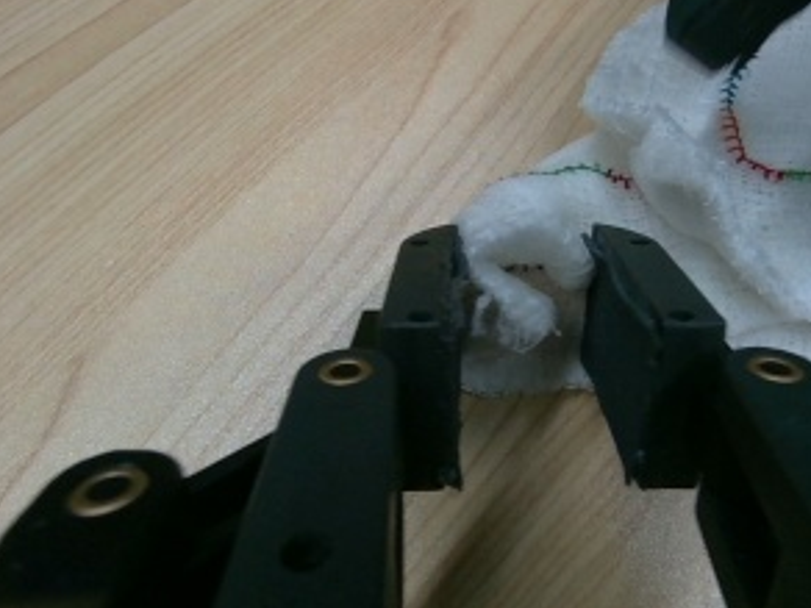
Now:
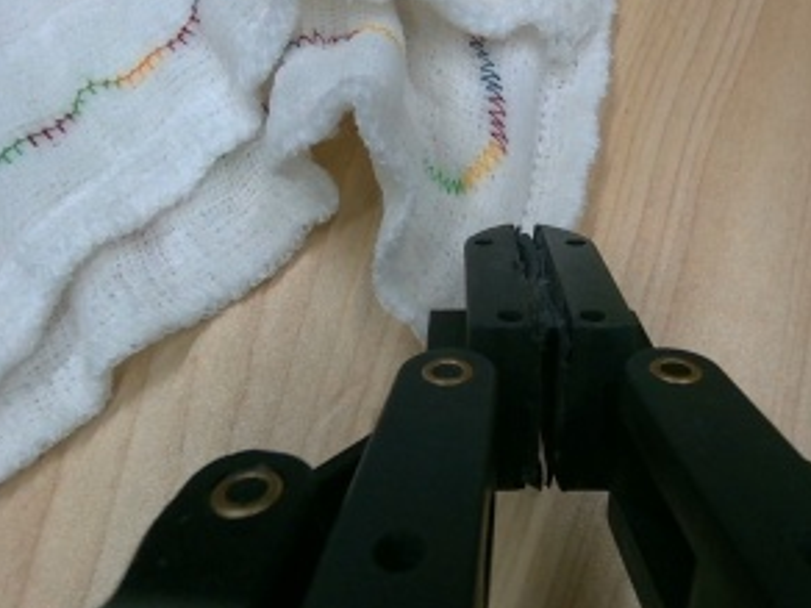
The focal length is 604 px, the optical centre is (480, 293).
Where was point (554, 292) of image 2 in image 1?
on the gripper
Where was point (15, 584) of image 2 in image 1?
out of view
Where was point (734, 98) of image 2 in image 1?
out of view
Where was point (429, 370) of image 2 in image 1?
on the gripper
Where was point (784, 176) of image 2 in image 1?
out of view
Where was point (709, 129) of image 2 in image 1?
out of view
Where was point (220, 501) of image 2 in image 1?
on the gripper
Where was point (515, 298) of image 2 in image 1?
on the gripper
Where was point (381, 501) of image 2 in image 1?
on the gripper
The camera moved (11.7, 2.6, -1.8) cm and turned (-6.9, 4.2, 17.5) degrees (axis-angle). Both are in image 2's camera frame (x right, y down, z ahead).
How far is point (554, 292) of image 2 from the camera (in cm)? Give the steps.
Match in image 1: it moves with the camera, so can't triangulate
Depth ≈ 9.1 cm
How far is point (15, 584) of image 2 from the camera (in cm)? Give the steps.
Match in image 1: out of view, so can't triangulate
Depth ≈ 9.8 cm
